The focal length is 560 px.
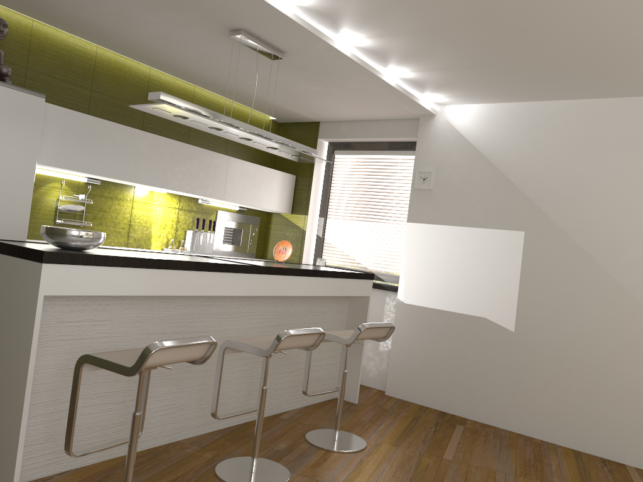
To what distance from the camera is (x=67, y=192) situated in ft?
14.5

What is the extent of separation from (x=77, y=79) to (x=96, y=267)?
2.38 meters

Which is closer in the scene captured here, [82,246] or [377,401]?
[82,246]

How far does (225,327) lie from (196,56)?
7.09 ft

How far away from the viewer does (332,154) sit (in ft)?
20.2

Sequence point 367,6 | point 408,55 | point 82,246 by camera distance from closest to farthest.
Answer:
point 82,246
point 367,6
point 408,55

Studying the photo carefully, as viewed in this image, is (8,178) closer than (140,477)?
No

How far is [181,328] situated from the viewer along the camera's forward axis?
339cm

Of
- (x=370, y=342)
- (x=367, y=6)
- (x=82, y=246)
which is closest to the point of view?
(x=82, y=246)

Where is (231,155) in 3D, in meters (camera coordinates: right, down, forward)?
(-0.94, -0.90, 5.83)

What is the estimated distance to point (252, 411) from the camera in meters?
3.30

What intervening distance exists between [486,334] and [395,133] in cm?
215

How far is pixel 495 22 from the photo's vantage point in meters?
3.29

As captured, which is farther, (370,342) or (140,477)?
(370,342)

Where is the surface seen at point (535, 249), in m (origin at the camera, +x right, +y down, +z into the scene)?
(1.77, 0.07, 4.59)

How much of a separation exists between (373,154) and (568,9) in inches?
118

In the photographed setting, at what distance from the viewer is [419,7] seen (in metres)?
3.22

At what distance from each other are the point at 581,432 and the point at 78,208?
426cm

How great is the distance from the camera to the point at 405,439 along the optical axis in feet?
13.3

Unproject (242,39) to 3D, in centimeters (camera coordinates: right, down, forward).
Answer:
(-53, -136, 375)

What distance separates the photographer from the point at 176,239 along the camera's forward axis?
5.35 meters

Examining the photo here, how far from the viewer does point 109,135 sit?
429cm

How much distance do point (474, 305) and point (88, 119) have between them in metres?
3.47
